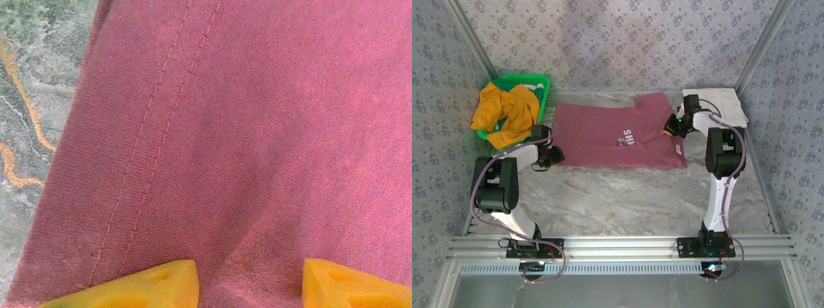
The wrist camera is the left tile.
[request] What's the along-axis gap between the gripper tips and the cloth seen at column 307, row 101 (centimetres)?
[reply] 2.1
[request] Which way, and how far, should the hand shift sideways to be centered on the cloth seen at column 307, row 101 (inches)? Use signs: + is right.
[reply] 0.6
